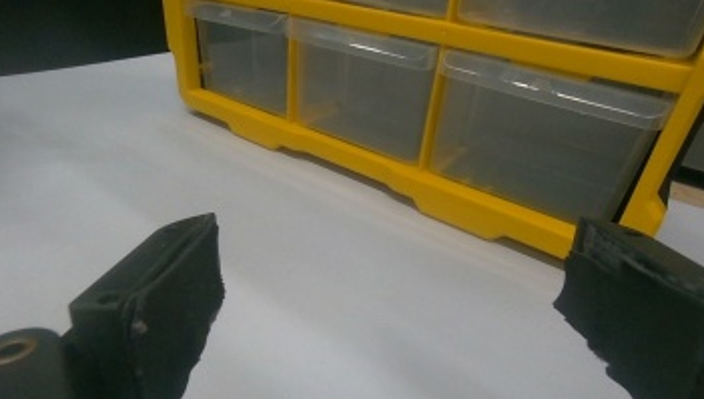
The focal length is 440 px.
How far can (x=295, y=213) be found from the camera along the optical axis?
0.286 meters

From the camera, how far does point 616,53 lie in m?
0.209

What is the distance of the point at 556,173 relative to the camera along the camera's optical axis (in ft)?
0.813

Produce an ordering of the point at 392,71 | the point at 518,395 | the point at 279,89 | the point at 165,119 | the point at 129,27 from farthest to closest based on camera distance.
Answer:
1. the point at 129,27
2. the point at 165,119
3. the point at 279,89
4. the point at 392,71
5. the point at 518,395

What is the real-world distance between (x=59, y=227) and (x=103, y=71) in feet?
1.124

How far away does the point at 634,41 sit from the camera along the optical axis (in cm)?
20.4

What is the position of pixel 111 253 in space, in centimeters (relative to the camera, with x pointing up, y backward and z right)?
(-3.0, -23.7, -13.2)

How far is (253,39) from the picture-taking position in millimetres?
350

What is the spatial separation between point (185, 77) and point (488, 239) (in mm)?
305

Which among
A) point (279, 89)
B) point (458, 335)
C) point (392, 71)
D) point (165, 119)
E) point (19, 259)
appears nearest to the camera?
point (458, 335)

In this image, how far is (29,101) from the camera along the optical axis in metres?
0.420

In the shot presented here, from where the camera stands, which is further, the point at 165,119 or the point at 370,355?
the point at 165,119

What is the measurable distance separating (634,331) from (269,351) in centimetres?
14.7

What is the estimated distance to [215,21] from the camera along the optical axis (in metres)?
0.355

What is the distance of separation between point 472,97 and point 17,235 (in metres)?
0.274

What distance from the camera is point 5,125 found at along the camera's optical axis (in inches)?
14.50

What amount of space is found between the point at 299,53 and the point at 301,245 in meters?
0.152

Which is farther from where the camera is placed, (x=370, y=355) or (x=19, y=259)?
(x=19, y=259)

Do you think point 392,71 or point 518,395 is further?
point 392,71

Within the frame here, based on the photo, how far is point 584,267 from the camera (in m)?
0.091

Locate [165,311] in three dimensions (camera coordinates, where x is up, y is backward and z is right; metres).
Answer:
(-0.019, -0.071, -0.031)

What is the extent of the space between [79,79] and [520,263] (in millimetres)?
501

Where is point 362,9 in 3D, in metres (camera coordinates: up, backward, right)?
(0.121, -0.280, 0.006)
